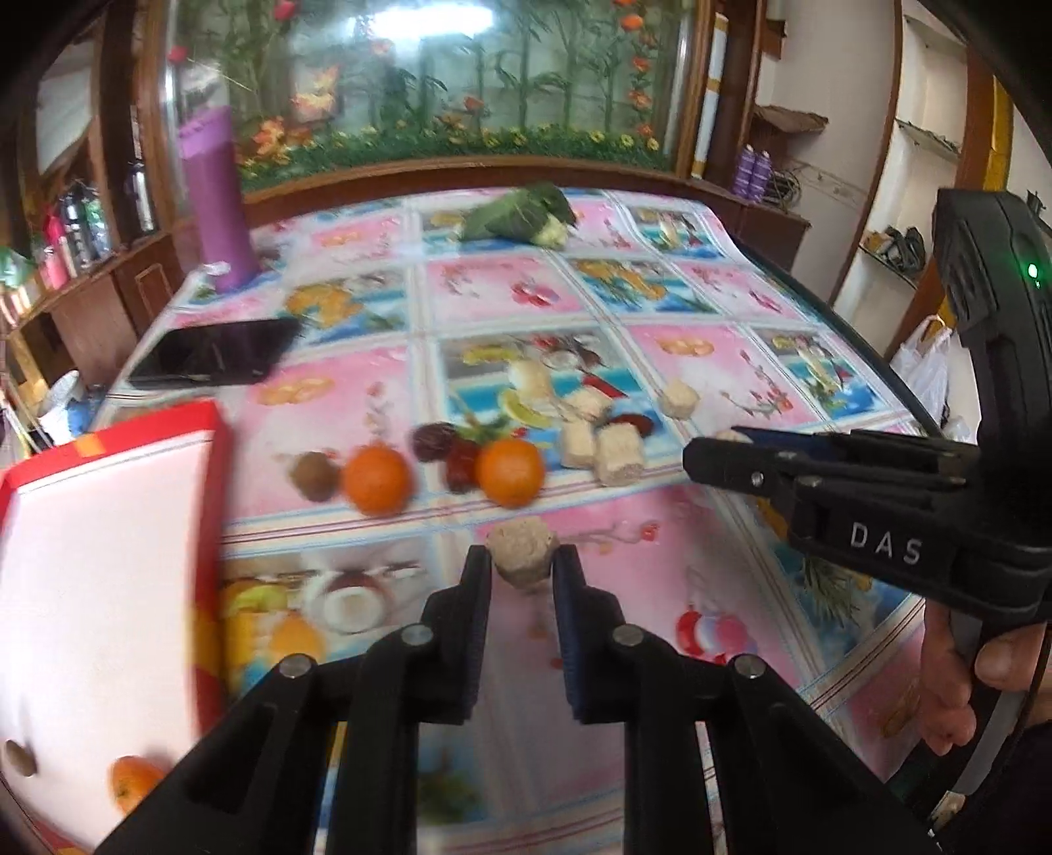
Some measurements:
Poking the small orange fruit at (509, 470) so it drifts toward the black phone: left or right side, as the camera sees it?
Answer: right
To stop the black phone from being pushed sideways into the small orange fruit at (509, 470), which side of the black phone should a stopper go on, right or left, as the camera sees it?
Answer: right
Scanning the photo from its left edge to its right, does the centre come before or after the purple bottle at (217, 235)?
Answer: after
